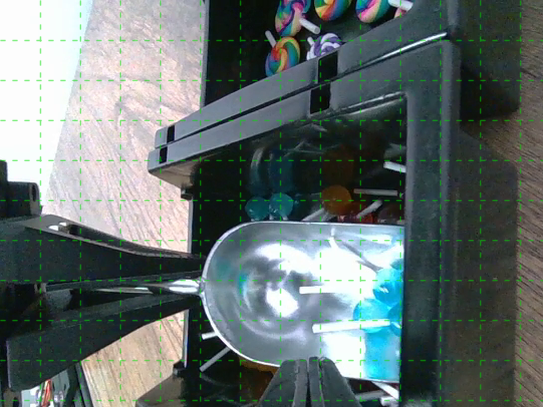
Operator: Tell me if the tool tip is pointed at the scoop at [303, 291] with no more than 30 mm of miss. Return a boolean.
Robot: true
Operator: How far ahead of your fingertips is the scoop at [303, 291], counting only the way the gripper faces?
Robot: 68 mm
